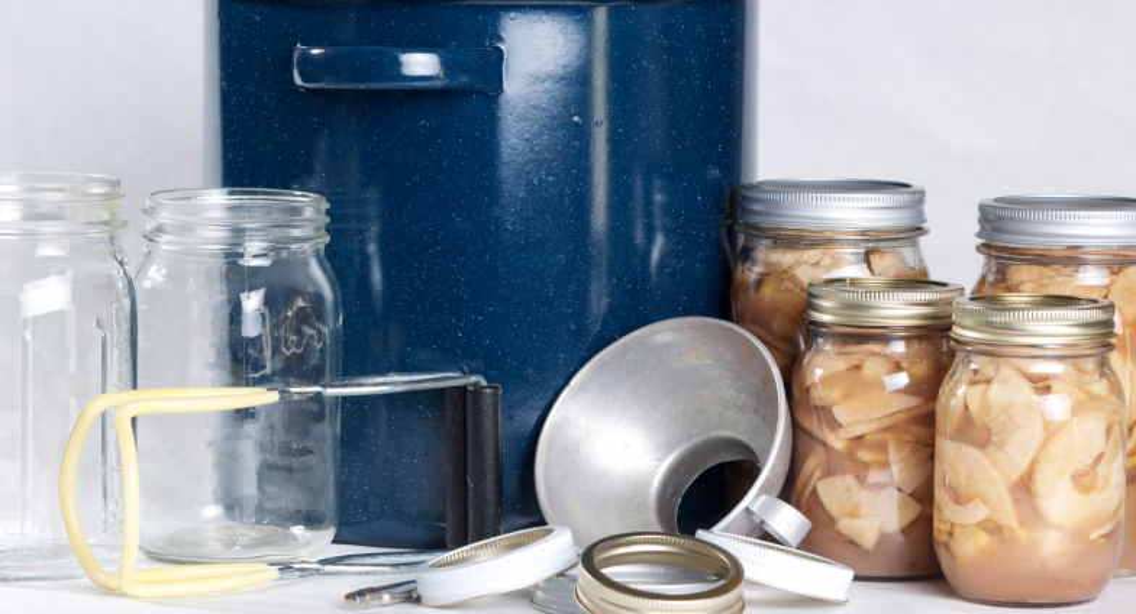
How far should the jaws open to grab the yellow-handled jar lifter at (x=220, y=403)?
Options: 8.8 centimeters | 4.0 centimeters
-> 8.8 centimeters
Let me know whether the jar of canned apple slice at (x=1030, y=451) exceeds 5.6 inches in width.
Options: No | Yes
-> No
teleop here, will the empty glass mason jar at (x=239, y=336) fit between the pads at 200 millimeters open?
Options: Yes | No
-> Yes
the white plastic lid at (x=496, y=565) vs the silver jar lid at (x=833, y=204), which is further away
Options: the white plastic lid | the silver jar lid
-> the silver jar lid
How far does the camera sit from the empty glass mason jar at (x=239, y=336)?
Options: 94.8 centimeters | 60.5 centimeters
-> 94.8 centimeters
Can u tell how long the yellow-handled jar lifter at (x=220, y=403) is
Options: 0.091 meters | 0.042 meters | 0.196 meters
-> 0.196 meters
